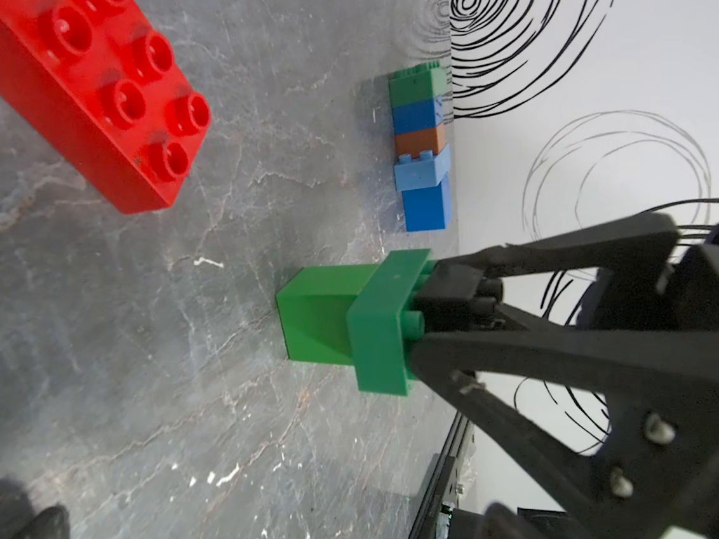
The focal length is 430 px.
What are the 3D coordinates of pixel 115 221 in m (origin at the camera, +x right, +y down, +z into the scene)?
(-0.067, -0.012, 0.106)

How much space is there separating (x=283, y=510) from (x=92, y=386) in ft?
0.387

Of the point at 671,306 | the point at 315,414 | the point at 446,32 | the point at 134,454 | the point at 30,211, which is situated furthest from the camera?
the point at 446,32

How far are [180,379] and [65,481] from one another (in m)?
0.042

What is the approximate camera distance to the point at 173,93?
0.339ft

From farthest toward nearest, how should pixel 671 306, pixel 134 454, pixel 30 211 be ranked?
1. pixel 671 306
2. pixel 134 454
3. pixel 30 211

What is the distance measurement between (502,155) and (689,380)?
0.592 metres

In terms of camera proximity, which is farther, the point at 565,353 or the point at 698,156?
the point at 698,156

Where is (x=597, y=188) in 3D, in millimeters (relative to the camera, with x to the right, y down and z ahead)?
(299, -98, 641)

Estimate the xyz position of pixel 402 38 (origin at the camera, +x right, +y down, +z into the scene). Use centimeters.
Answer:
(3.2, -18.5, 38.7)

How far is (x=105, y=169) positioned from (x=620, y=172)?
666 millimetres

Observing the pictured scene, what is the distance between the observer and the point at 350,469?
258 millimetres

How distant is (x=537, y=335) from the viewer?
0.446 ft

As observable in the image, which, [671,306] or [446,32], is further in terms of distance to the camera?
[446,32]

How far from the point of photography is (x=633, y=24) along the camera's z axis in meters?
0.607

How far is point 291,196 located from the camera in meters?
0.198

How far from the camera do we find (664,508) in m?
0.128

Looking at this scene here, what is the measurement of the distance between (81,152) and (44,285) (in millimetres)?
31

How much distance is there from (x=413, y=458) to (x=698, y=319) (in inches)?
11.36

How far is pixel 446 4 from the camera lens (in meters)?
0.597

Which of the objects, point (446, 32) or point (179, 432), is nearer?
point (179, 432)

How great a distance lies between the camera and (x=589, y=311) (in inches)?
7.39

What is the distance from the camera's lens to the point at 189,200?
0.438 ft
